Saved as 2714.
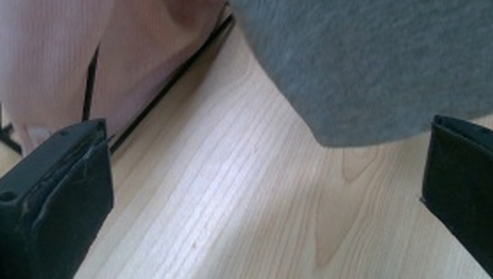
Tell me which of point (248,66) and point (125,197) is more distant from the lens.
point (248,66)

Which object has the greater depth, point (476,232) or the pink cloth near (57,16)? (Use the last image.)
the pink cloth near (57,16)

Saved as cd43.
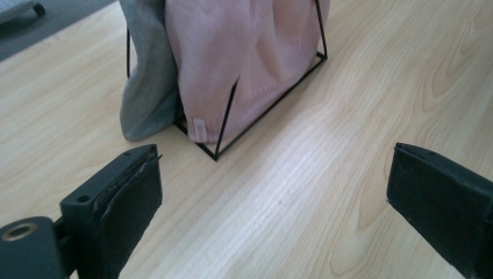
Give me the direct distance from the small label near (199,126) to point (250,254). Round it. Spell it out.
twelve centimetres

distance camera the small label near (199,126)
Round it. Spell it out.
twenty-three centimetres

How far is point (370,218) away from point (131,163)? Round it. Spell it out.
twenty centimetres

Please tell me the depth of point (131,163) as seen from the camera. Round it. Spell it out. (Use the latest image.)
eight centimetres

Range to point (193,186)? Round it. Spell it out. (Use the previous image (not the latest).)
twenty-three centimetres

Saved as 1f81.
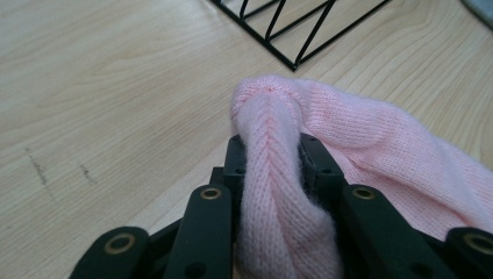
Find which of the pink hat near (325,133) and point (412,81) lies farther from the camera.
point (412,81)

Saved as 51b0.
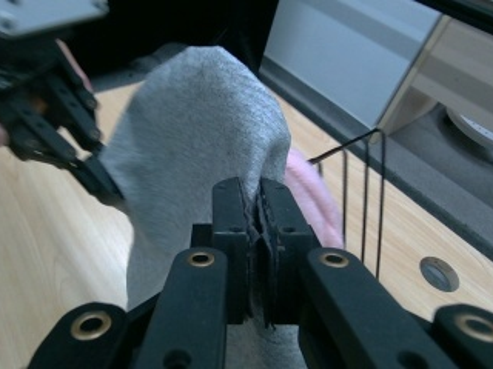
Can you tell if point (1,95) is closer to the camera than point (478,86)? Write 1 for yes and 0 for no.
1

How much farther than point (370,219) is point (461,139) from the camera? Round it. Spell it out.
one hundred twenty-eight centimetres

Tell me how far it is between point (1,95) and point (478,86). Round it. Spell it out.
one hundred forty-five centimetres

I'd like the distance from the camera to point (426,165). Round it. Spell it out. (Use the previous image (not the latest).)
twelve centimetres

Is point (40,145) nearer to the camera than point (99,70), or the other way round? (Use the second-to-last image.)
point (40,145)

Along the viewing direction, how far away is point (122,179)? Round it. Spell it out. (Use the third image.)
fifteen centimetres

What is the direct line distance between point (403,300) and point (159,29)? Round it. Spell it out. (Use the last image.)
one hundred fifty-one centimetres

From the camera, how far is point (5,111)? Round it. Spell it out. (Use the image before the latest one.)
seventeen centimetres

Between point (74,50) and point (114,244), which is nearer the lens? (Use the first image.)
point (74,50)

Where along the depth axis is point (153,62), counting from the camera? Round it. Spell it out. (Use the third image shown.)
nineteen centimetres

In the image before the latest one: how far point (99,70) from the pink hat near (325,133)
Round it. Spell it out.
seventeen centimetres

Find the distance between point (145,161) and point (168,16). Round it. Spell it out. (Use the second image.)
fourteen centimetres

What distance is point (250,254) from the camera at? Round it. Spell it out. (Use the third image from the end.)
twenty centimetres

